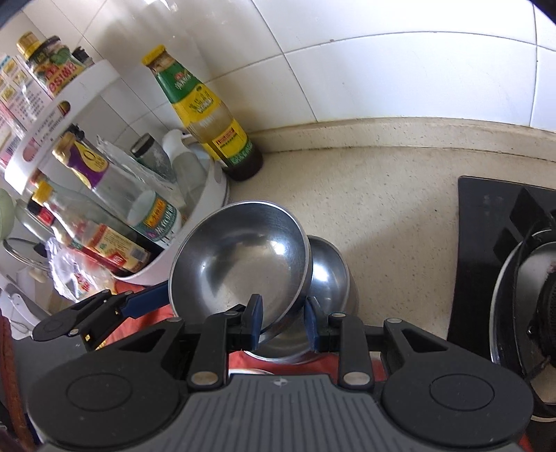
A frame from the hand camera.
Relative to the point at column 395, row 54, how far back does the point at column 249, row 89 sit? Answer in a sentence. -> Subtracting the depth of the point at column 395, row 54 from that of the point at column 249, row 89 gives 0.121 m.
Estimate how far the point at column 395, row 54 lies from the point at column 122, row 236 in the physical scene. Answer in a sentence. -> Taking depth into account, the point at column 122, row 236 and the point at column 395, row 54 are 0.425 m apart.
The point at column 96, row 202 and the black gas stove at column 504, row 243: which is further from the camera? Answer in a sentence. -> Comparing the black gas stove at column 504, row 243 and the point at column 96, row 202, the more distant object is the point at column 96, row 202.
What's the z-distance of the point at column 347, row 27 from the camera? Answer in a sentence. -> Seen from the camera, the point at column 347, row 27 lies at a depth of 0.208 m.
Report the depth value at the point at column 178, row 292. Answer in a sentence. -> From where the picture was taken, the point at column 178, row 292 is about 0.167 m away.
Please tell me the depth of the point at column 122, row 236 as seen from the camera. Answer in a sentence. -> From where the picture was taken, the point at column 122, row 236 is about 0.322 m away.
